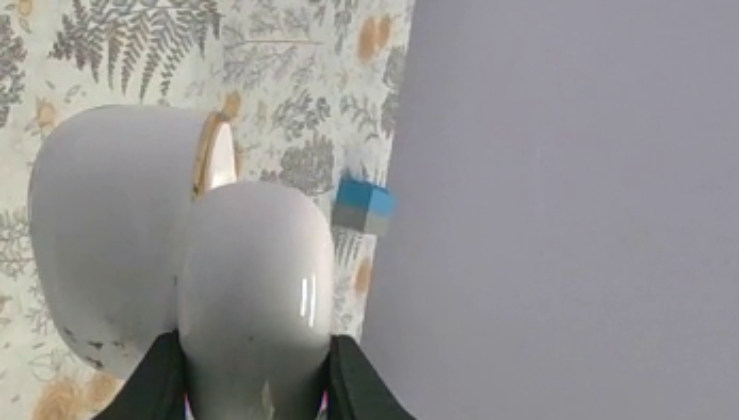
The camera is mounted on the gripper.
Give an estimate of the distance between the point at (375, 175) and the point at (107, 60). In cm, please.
45.6 cm

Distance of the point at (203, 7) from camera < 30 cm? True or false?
False

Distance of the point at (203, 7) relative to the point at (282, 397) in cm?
44.2 cm

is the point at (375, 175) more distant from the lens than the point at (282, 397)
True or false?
True

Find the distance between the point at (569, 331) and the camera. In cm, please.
93.5 cm

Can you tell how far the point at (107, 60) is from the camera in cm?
46.1 cm

